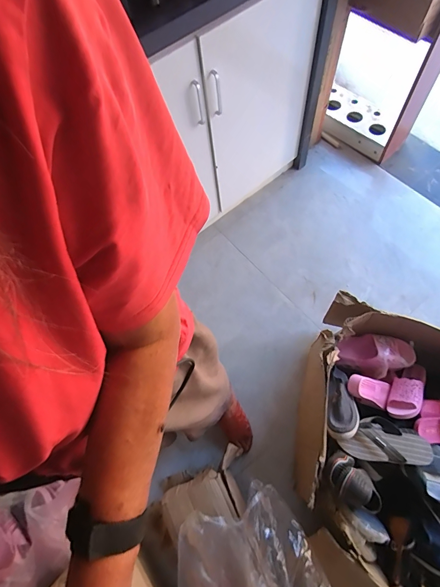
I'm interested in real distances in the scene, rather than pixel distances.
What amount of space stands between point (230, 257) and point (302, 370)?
1.822 feet

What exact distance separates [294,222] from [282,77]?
1.952 feet

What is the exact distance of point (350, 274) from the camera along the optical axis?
1.386 metres

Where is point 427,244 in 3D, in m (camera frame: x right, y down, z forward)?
(0.900, -0.212, 1.456)

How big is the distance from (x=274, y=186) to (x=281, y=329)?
73.3cm

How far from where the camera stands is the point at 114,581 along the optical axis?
0.247 m

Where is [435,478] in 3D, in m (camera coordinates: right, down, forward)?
(0.616, 0.530, 0.962)

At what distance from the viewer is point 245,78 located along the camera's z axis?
152.8 centimetres

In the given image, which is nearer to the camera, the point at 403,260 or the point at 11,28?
the point at 11,28

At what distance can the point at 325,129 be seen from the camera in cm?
168.5

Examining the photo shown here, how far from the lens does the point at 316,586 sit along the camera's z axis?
2.679 feet

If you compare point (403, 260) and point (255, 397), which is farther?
point (403, 260)

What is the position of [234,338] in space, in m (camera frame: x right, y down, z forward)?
(0.056, 0.176, 1.324)

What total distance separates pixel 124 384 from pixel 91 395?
0.029 m

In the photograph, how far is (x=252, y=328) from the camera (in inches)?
52.66

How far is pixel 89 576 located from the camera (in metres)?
0.240

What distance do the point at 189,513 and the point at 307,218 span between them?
1.197 metres

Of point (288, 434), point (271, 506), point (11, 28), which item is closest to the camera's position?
point (11, 28)

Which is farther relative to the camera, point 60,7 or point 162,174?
point 162,174

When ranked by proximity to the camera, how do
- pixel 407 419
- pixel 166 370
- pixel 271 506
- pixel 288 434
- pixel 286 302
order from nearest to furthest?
pixel 166 370
pixel 271 506
pixel 407 419
pixel 288 434
pixel 286 302

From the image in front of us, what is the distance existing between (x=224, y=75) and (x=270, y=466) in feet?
5.520

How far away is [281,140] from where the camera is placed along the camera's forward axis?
1612 mm

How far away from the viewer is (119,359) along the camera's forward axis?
0.882 ft
